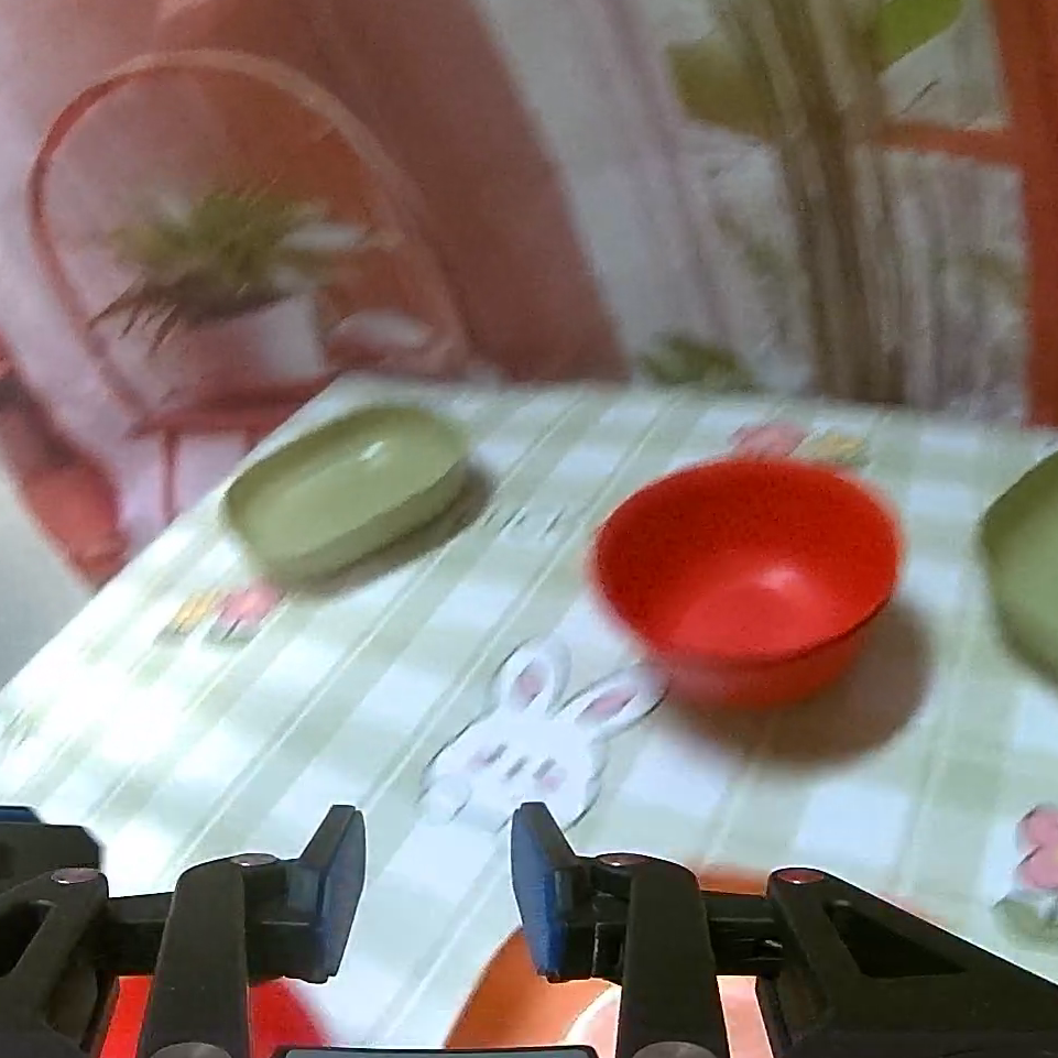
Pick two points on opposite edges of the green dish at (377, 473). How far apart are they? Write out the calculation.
Actual span ≈ 14.7 cm
Opposite edges: (244, 547), (458, 427)
Span in the image = √((458 − 244)² + (547 − 427)²) = 245 px
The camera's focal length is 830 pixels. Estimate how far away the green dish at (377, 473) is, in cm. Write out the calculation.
Depth = focal length × actual span / span in the image = 830 × 14.7 / 245 = 49.8 cm
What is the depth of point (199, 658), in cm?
44.3
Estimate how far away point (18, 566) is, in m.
1.17
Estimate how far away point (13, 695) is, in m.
0.49
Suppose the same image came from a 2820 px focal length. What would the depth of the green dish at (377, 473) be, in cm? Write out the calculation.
Depth = focal length × actual span / span in the image = 2820 × 14.7 / 245 = 169.2 cm
